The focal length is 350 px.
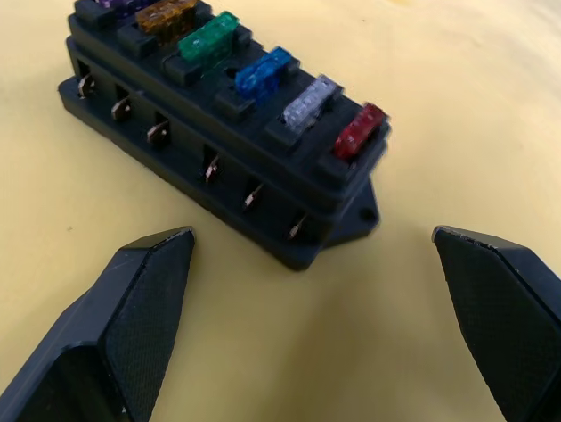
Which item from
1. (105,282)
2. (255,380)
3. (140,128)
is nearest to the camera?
(105,282)

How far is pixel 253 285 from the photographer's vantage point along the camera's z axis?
0.099 meters

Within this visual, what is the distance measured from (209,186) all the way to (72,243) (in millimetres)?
40

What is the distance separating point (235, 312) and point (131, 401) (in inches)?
1.40

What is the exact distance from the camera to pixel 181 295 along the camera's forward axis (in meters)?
0.090

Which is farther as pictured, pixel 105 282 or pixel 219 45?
pixel 219 45

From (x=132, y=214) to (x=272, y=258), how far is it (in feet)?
0.143

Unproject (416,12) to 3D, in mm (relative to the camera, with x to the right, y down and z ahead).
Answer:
(81, -118, 206)

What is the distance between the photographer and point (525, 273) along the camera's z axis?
0.067 metres

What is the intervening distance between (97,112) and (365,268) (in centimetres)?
9.6

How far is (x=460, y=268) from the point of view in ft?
0.286

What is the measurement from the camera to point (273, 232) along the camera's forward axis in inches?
3.93

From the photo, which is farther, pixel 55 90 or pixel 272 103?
pixel 55 90

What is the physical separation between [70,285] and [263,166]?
0.057 metres

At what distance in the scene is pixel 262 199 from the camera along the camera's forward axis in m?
0.101

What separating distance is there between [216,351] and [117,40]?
88 mm

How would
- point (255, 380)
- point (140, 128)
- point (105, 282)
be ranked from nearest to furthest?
point (105, 282) → point (255, 380) → point (140, 128)

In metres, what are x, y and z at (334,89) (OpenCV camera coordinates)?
(0.015, -0.034, 0.097)

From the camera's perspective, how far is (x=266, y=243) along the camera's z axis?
10.0 cm

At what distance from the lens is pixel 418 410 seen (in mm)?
85

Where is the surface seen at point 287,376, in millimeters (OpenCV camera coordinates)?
(2, 41, 87)

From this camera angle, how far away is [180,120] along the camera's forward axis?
0.314ft

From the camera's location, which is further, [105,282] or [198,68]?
[198,68]
